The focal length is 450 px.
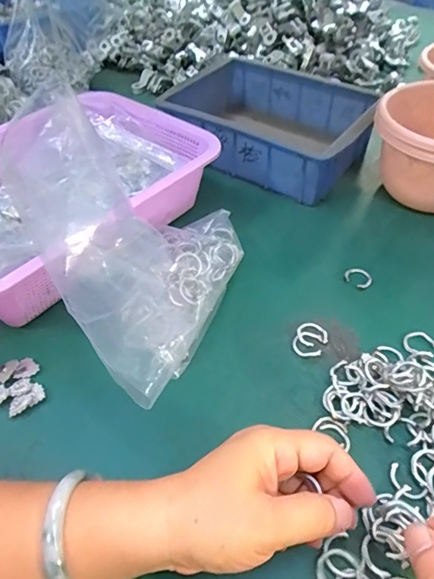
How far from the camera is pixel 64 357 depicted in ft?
1.25

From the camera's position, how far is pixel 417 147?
0.45 metres

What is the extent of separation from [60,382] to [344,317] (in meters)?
0.25

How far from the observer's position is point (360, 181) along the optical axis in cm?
56.6

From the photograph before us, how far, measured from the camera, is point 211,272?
41.6 cm

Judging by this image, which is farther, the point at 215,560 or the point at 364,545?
the point at 364,545

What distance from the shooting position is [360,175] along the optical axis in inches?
22.68

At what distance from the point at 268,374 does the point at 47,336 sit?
0.648 feet

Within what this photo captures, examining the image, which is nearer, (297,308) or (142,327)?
(142,327)

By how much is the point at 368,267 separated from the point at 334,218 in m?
0.09

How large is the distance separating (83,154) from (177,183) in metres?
0.11

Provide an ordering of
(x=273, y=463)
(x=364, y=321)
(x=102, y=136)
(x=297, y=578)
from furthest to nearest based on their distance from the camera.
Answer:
(x=102, y=136) > (x=364, y=321) > (x=297, y=578) > (x=273, y=463)

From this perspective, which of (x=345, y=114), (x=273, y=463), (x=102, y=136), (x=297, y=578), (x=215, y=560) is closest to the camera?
(x=215, y=560)

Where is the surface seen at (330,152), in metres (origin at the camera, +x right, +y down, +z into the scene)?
(0.121, -0.146, 0.481)

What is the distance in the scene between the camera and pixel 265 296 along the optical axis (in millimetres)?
427

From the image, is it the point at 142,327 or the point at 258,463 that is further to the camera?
the point at 142,327

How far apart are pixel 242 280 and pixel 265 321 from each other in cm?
5.3

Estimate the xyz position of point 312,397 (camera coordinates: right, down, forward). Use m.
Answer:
(0.075, 0.085, 0.355)

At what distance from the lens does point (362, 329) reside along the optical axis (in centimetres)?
40.4

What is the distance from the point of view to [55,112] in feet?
1.68

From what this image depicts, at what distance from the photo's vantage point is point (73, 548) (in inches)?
8.77

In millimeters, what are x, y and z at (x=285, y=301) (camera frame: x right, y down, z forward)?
(65, 11, 424)

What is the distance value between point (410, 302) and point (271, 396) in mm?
168
